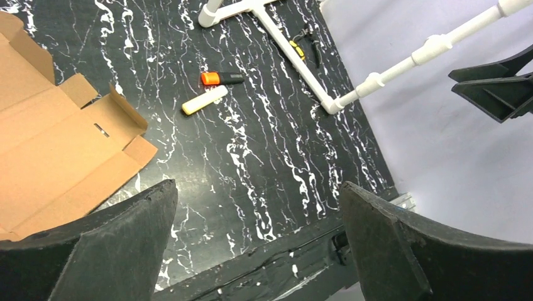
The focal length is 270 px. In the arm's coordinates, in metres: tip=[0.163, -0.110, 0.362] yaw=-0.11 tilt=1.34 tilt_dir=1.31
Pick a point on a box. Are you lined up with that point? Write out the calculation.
Box: at (75, 148)
Going straight down, the gripper lands at: (137, 241)
Gap right in the picture ≈ -0.114 m
Gap up in the picture ≈ 0.128 m
Picture right, in the arm's axes = (cos(yaw), sin(yaw)) = (cos(-0.11), sin(-0.11)) = (0.994, -0.110)
Picture up, in the arm's axes = (-sin(yaw), cos(yaw)) = (0.110, 0.994)
Move = gap right × picture right + gap up × picture up = -0.114 × (0.994, -0.110) + 0.128 × (0.110, 0.994) = (-0.099, 0.140) m
Target = tip + move = (0.163, -0.110) + (-0.099, 0.140) = (0.064, 0.030) m
Length of the move = √((-0.099)² + 0.140²) = 0.171 m
Lined up (within 0.02 m)? 0.171 ≥ 0.02, so no
